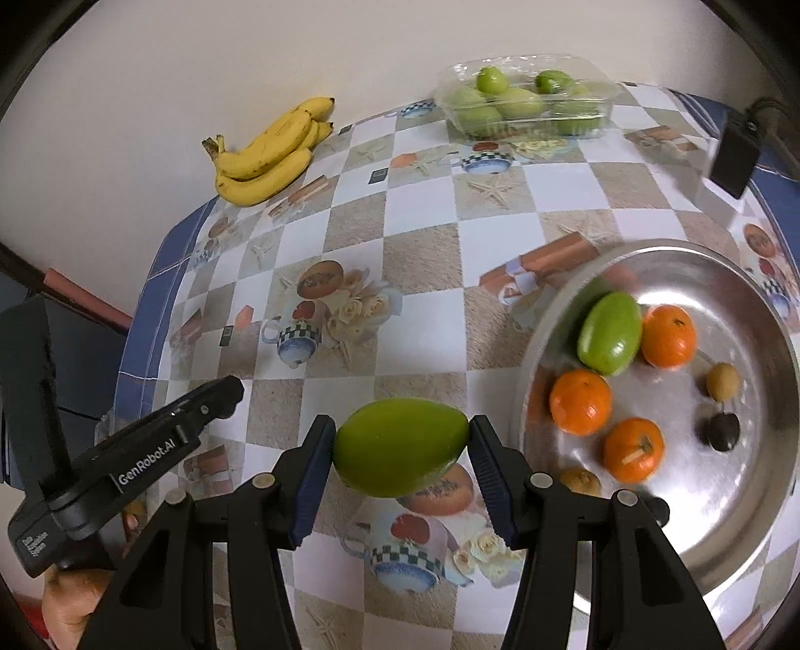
If the arm on the image's left takes whichever of the two is further left, which does it take, the big smooth green oval fruit @ [400, 453] or the round orange fruits?
the big smooth green oval fruit
Suppose someone exchanges the positions of the round orange fruits and the big smooth green oval fruit @ [400, 453]; where would the round orange fruits sit relative to the big smooth green oval fruit @ [400, 453] in the photo, right or left?
left
